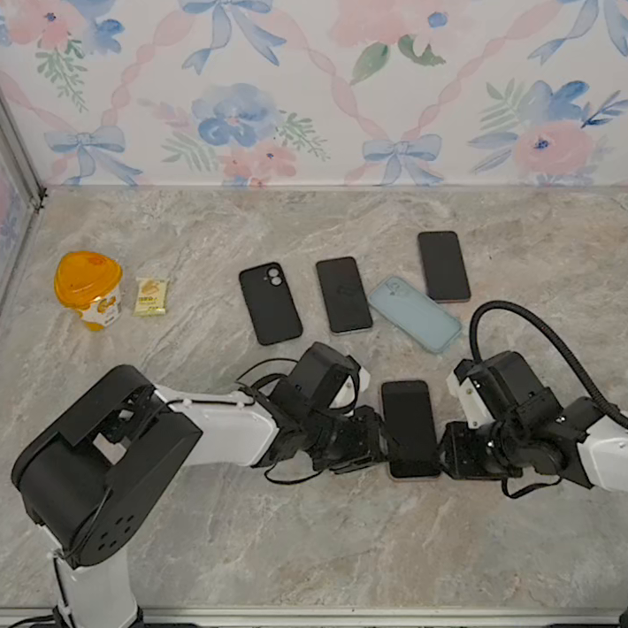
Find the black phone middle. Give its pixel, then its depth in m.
(346, 302), 1.070 m
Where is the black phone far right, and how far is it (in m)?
(446, 279), 1.097 m
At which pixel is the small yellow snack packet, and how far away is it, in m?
(151, 293), 1.069 m
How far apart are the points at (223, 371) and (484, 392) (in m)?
0.419
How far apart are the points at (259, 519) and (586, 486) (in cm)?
42.0
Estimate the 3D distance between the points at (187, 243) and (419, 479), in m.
0.555
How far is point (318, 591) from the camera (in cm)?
80.9
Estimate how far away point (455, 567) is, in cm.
82.7
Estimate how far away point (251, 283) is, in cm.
110.2
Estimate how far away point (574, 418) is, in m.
0.656
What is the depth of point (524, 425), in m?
0.701
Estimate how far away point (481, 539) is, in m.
0.847
